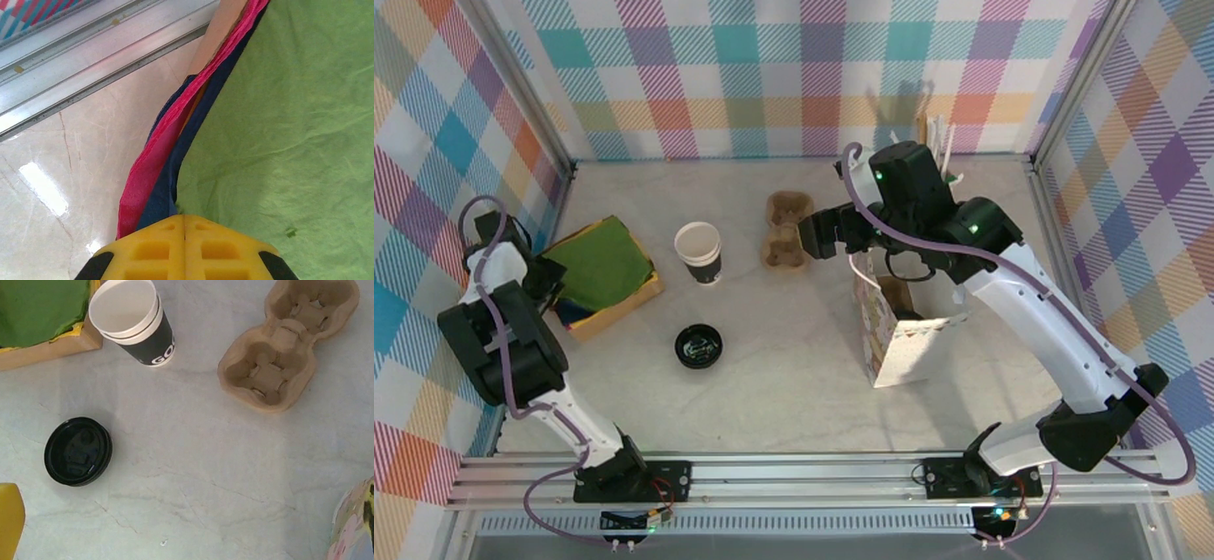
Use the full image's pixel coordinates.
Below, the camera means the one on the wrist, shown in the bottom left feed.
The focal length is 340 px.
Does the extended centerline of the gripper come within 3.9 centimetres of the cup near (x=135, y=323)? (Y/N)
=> N
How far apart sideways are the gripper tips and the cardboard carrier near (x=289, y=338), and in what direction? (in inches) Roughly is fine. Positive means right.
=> +5
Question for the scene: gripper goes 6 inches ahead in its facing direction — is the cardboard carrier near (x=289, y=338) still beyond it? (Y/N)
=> Y
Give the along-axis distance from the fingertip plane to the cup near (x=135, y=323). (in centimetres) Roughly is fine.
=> 35
